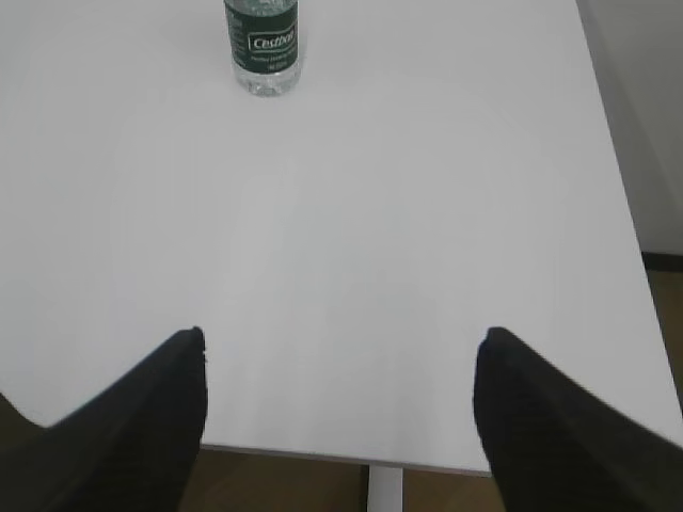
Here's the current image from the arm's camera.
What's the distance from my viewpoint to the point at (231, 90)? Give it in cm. 47.0
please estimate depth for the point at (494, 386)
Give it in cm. 10.7
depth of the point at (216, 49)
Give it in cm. 49.7
